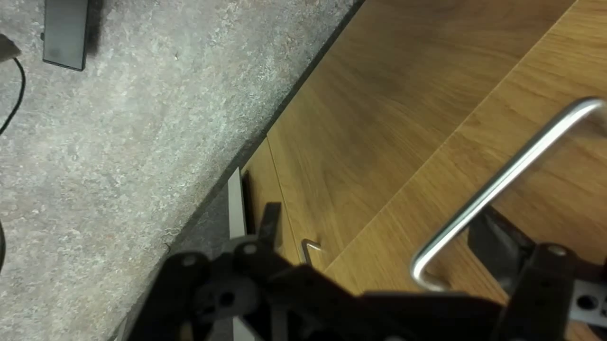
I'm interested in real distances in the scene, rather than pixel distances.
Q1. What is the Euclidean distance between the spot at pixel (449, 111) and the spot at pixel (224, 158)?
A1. approximately 72.0 cm

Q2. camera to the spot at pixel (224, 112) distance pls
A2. approximately 90.7 cm

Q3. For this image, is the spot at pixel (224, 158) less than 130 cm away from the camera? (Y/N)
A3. Y

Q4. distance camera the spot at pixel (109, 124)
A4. approximately 86.1 cm

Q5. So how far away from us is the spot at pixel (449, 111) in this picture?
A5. approximately 36.1 cm

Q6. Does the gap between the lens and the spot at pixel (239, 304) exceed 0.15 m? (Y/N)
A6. N

